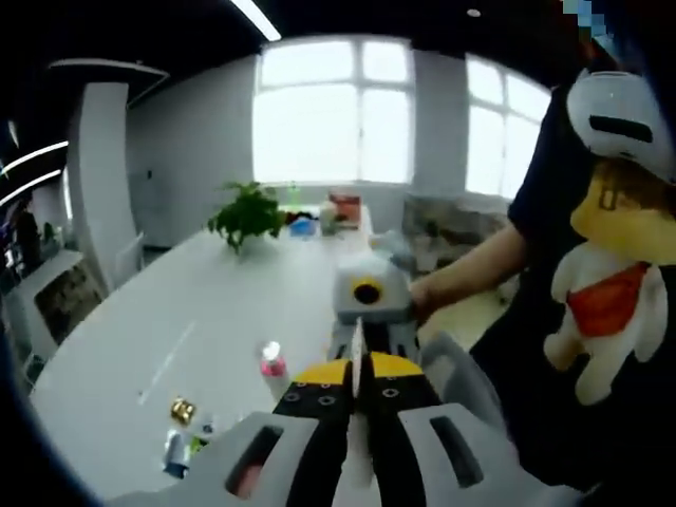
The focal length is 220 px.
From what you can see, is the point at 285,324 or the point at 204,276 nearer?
the point at 285,324

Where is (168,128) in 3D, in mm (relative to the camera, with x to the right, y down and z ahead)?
(-2377, -1687, 1994)

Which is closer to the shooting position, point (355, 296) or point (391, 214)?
point (355, 296)

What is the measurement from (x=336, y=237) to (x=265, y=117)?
1824 mm

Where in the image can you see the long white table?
[137, 349]

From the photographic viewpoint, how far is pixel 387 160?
2267 mm

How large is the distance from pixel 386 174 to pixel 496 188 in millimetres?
1453

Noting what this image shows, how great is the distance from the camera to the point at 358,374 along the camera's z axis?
0.321 feet

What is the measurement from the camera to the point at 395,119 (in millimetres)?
2081

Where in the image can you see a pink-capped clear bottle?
(274, 370)

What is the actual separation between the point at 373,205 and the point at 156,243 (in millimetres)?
3315

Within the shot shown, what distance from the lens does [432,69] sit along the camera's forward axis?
1735 mm

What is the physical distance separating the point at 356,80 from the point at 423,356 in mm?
2550

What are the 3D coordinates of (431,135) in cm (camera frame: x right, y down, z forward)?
(95.9, -126.9, 207.5)

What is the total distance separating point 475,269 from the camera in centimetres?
31.9

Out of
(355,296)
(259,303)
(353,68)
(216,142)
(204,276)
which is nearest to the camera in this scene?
(355,296)

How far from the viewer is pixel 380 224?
97.74 inches

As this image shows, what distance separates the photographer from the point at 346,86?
1.934 m

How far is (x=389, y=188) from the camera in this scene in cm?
232.7
